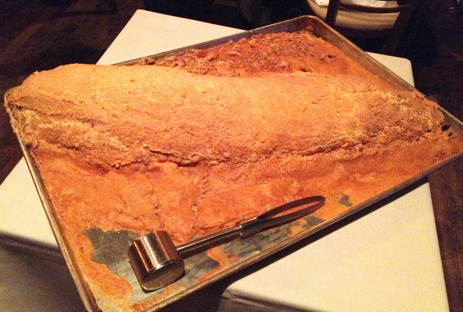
Q1. what depth is the metal mallet at
Options: 61.7cm | 91.2cm
A1. 61.7cm

Q2. The surface at 196,180 is how far from the camera?
Options: 46.1cm | 73.0cm | 29.1cm
A2. 73.0cm

Q3. Looking at this photo, what's the depth of the golden brown crust at 209,113?
Options: 74.7cm | 43.1cm | 129.7cm | 24.8cm
A3. 74.7cm

Q4. how far away is the surface at 364,99 from the camera in this shot
Options: 47.5cm | 83.5cm | 27.1cm
A4. 83.5cm

